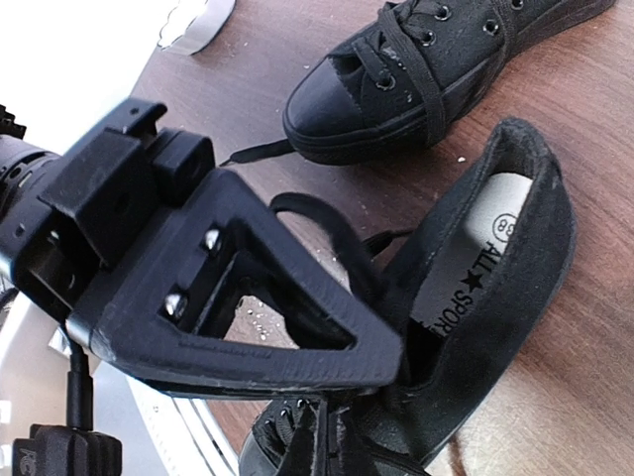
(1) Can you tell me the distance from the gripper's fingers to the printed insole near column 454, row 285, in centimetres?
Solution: 8.3
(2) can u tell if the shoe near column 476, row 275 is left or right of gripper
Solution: right
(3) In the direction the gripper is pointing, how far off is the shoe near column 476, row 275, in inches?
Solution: 2.3
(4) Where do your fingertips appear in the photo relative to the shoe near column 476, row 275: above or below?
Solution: below
